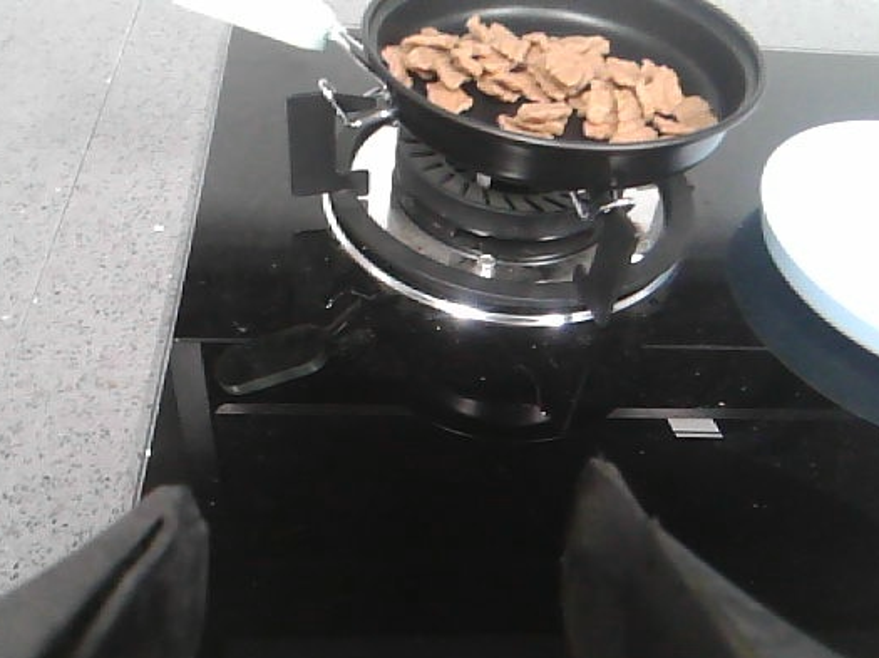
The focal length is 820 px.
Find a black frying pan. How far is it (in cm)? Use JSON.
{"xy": [685, 34], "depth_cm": 37.7}
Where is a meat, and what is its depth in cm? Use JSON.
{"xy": [560, 76], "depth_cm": 33.8}
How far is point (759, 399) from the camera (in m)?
0.334
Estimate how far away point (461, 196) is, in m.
0.353
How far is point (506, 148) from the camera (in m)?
0.302
